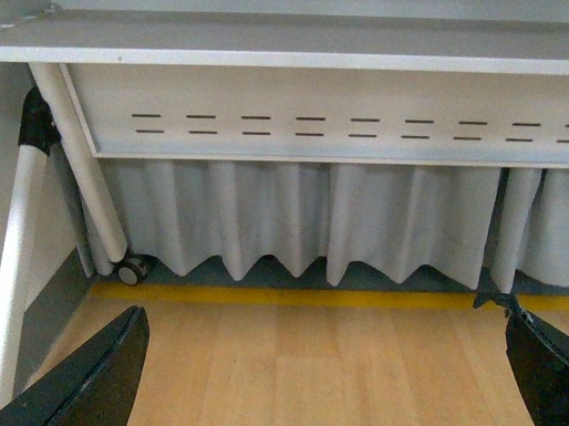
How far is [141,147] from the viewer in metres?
0.734

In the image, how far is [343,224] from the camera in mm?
840

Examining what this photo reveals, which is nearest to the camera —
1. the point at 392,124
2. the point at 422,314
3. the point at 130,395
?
the point at 130,395

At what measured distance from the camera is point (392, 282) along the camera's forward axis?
3.152 feet

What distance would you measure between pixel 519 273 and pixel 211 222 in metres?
0.649

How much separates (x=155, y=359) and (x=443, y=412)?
1.638 feet

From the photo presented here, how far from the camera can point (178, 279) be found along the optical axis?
945 millimetres

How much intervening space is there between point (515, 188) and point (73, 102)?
763mm

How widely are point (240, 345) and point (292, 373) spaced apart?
0.363ft

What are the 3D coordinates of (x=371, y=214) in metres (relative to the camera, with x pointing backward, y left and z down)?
(-0.857, -0.168, 0.002)

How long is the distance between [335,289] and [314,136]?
36.3cm

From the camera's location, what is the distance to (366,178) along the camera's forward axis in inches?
31.63

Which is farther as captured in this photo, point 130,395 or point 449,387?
point 449,387

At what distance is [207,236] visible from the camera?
3.032ft

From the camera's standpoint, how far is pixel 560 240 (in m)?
0.839

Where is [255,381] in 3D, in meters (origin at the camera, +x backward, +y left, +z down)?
(-0.760, 0.051, 0.291)

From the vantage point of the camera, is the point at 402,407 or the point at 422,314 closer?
the point at 402,407

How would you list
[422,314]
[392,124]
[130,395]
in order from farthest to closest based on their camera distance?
[422,314]
[392,124]
[130,395]

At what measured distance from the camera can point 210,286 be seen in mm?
934

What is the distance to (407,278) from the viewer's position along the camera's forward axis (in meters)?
0.969

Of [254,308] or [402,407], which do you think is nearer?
[402,407]

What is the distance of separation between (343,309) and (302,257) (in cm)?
13.6

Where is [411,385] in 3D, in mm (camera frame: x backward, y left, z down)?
(-764, -220, 300)
